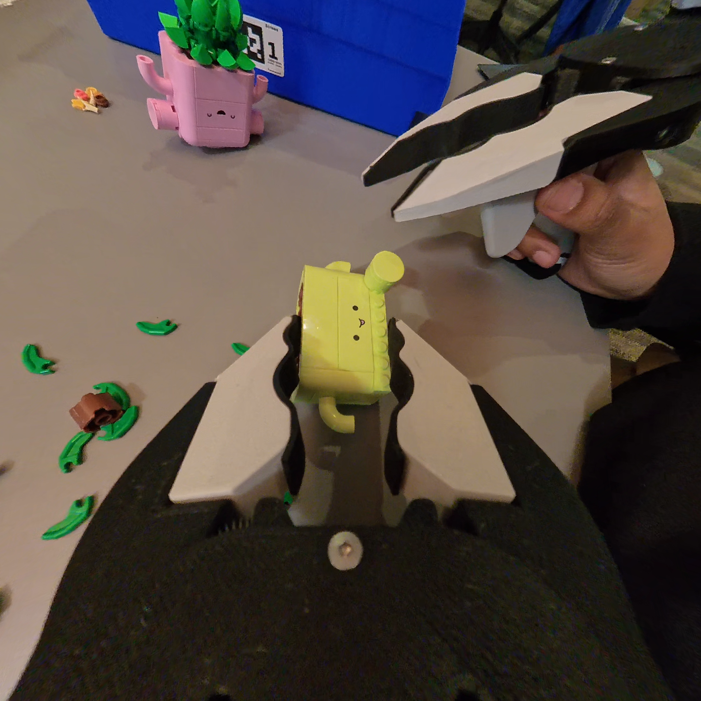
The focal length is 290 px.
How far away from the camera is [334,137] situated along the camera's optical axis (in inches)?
9.85

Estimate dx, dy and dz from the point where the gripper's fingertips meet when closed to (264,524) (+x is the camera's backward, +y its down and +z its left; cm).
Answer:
(9.6, 4.8, 1.7)

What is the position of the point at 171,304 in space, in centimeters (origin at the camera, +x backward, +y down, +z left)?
(-16.8, -2.6, 10.2)

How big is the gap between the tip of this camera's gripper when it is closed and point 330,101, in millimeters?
220

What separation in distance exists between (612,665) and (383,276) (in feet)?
0.410

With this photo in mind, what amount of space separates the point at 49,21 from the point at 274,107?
0.191 m

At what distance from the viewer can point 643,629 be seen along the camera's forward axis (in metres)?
0.121

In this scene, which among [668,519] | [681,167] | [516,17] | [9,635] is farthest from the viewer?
[516,17]

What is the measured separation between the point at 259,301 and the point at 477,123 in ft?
0.489

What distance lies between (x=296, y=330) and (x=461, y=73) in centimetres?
39.4

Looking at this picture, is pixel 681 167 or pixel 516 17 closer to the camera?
pixel 681 167

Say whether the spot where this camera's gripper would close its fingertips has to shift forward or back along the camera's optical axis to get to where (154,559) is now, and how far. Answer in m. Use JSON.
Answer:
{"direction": "back", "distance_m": 0.100}

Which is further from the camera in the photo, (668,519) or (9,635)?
(668,519)

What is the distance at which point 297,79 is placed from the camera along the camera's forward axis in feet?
0.789

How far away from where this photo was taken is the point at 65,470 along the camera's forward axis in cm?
12.8

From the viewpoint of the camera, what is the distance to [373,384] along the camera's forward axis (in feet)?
0.424

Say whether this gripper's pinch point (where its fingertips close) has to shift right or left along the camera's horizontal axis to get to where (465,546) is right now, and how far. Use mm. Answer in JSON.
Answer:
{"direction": "right", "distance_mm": 20}

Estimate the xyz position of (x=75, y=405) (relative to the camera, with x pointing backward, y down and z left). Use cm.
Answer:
(-12.8, 2.4, 11.9)

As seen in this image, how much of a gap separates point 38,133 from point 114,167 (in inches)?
2.14

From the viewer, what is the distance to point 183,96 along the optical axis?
7.05 inches

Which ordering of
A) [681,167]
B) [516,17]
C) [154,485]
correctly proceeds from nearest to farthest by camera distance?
[154,485] → [681,167] → [516,17]

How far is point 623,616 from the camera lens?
1.82 inches

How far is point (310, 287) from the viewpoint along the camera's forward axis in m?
0.138

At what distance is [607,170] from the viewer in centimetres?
15.2

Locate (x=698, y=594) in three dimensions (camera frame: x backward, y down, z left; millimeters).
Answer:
(-113, 93, -134)

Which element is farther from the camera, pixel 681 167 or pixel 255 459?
pixel 681 167

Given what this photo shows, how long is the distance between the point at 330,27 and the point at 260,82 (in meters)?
0.063
